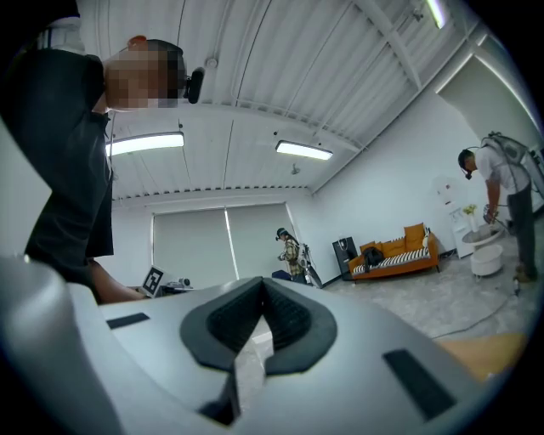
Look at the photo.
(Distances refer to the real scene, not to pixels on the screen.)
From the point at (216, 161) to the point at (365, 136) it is 10.9 feet.
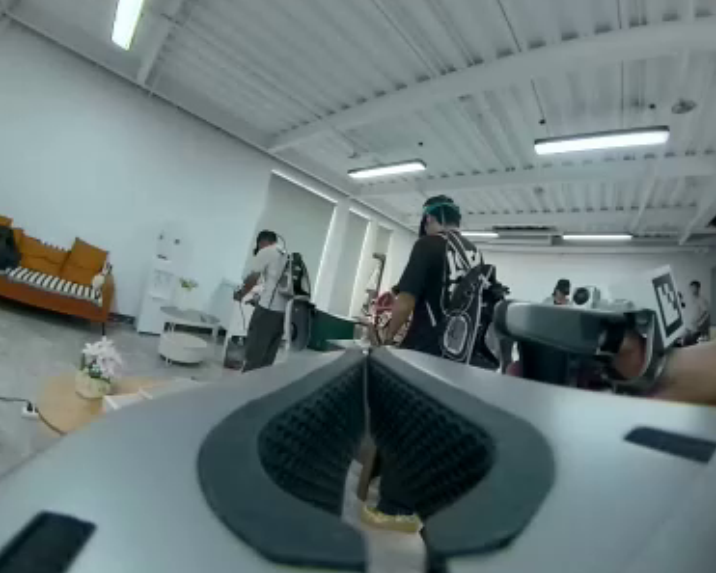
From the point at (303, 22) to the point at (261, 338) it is 9.2 feet.
